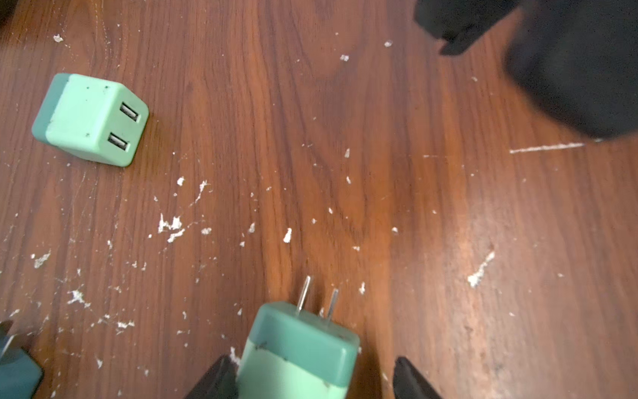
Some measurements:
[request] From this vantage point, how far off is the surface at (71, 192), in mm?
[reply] Estimated at 154mm.
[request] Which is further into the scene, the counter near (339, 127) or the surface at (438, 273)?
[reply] That's the counter near (339, 127).
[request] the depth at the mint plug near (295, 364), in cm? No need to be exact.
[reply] Depth: 9cm.
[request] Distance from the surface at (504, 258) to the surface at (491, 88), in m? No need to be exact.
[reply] Approximately 0.08m.
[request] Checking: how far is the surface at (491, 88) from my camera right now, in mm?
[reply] 136mm or so.
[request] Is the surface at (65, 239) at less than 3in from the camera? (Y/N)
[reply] N
